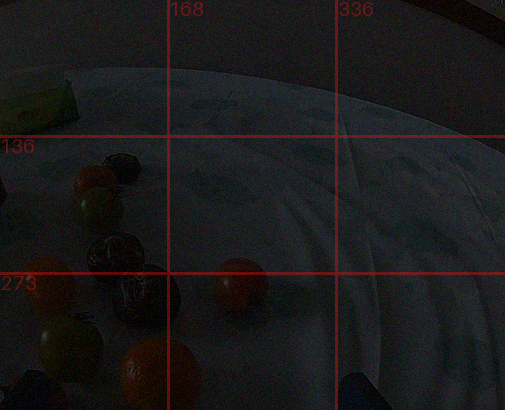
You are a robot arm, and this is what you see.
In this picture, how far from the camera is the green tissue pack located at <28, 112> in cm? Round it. 36 centimeters
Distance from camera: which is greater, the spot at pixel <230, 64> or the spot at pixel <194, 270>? the spot at pixel <230, 64>
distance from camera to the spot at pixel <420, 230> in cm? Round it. 29 centimeters
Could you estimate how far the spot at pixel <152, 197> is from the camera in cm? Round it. 29 centimeters
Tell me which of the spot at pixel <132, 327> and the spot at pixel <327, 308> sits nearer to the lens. the spot at pixel <132, 327>
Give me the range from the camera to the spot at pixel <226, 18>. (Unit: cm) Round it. 73 centimeters
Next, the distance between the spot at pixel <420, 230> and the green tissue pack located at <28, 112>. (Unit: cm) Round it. 47 centimeters
